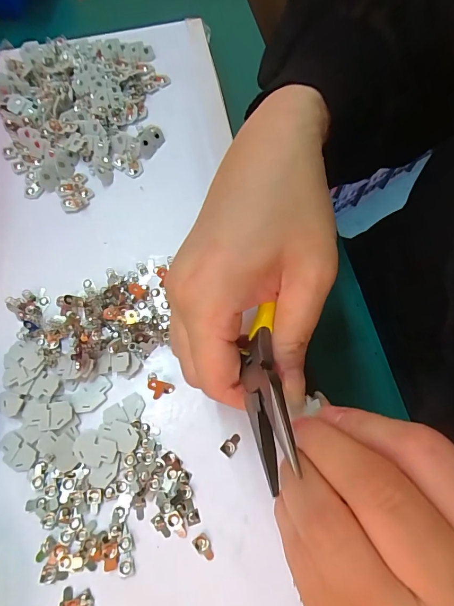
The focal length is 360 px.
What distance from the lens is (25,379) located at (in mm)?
229

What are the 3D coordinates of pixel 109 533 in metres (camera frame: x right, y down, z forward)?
(-0.066, 0.130, 0.199)

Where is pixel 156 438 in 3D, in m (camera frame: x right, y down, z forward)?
(-0.043, 0.084, 0.220)

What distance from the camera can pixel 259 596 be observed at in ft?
0.617

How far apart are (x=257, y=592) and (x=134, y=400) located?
12.5 cm

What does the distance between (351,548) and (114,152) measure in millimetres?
311

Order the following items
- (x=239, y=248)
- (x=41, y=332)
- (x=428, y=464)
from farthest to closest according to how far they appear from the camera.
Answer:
1. (x=41, y=332)
2. (x=239, y=248)
3. (x=428, y=464)

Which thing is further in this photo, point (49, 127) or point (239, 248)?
point (49, 127)

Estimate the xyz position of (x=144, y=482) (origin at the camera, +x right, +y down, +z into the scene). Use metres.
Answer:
(-0.048, 0.105, 0.207)

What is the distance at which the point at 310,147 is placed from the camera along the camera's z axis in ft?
0.507

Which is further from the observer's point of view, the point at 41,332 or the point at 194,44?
the point at 194,44

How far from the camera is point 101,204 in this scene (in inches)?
11.27

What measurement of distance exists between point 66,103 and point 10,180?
0.271ft

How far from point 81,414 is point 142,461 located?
0.163 feet

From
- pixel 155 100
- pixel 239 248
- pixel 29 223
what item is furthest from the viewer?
pixel 155 100

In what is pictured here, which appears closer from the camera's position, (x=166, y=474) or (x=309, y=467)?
(x=309, y=467)

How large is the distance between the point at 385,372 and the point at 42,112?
0.349 meters

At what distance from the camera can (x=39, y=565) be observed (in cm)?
19.5

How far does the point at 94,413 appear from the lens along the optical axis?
225mm

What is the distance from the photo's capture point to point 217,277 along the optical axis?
13.9cm

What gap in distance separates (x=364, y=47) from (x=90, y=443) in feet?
0.968

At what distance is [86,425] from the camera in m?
0.222

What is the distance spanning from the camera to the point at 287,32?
0.788ft
